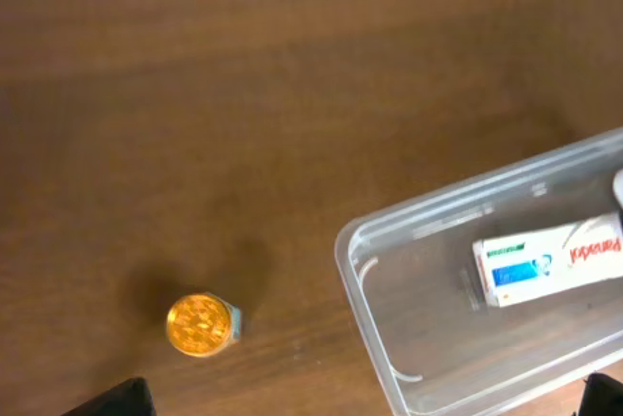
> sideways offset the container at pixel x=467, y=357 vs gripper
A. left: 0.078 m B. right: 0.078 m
B.
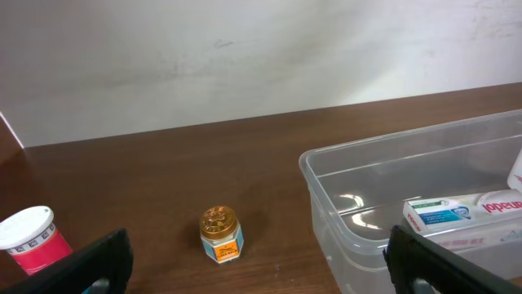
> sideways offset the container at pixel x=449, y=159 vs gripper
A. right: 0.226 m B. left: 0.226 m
A.
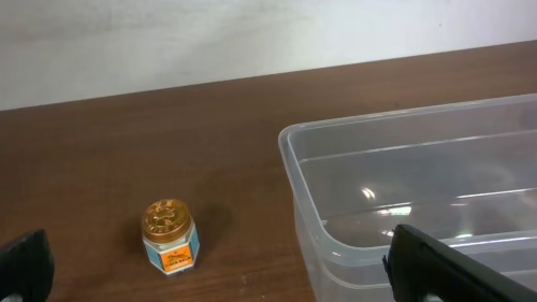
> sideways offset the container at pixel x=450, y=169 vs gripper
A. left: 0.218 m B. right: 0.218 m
B.
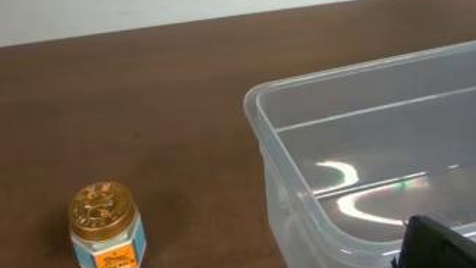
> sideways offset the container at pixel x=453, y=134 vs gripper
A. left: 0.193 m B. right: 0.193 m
B.
